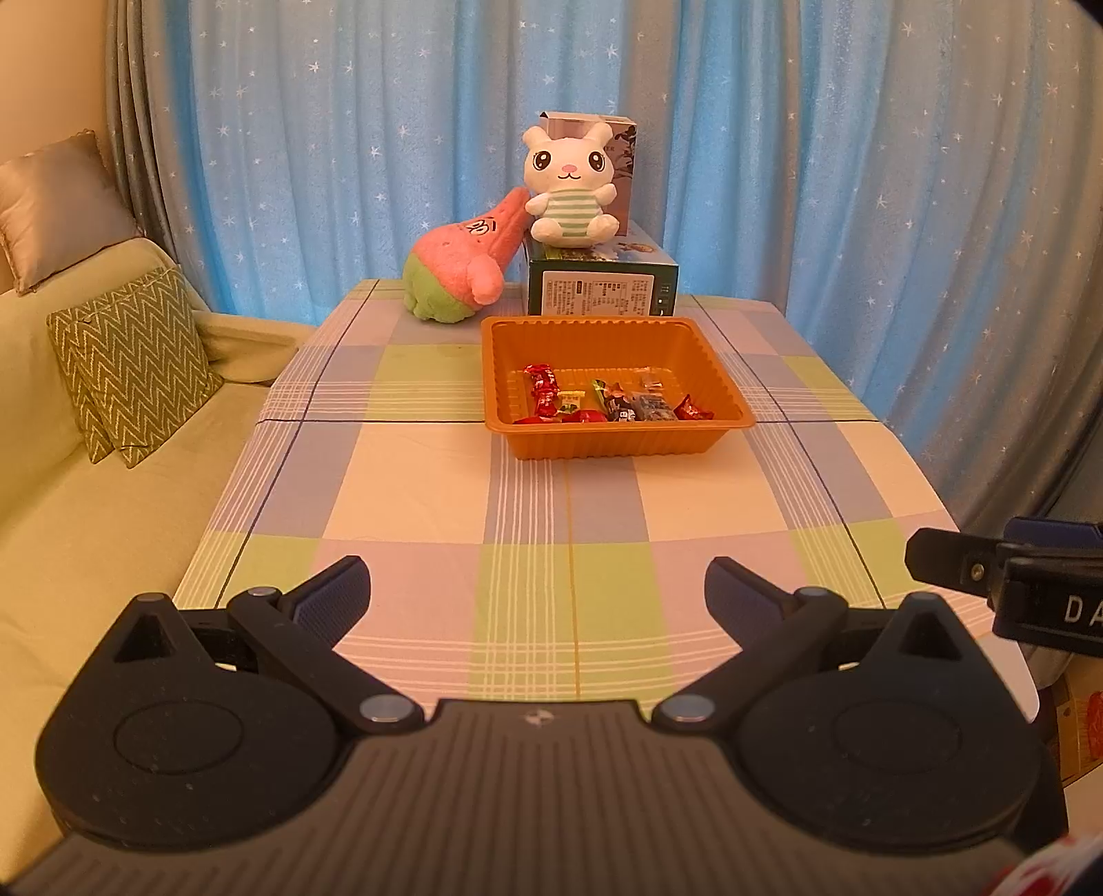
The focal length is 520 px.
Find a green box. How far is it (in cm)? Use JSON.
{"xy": [618, 278], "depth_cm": 65.3}
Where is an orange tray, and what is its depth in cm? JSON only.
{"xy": [584, 349], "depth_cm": 63.1}
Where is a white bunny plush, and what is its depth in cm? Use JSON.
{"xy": [569, 172], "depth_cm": 60.7}
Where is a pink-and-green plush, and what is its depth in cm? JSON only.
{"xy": [453, 275], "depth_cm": 69.0}
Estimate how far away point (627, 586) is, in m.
0.40
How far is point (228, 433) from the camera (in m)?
1.04
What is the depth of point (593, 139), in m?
0.62
